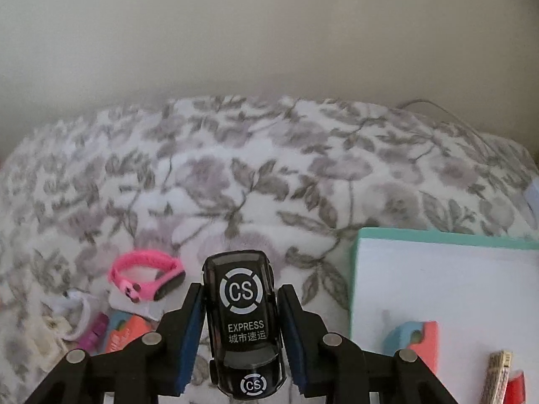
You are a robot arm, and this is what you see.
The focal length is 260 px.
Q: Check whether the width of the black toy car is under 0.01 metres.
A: No
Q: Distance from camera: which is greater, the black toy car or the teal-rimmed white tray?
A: Between the black toy car and the teal-rimmed white tray, the one lying at greater depth is the teal-rimmed white tray.
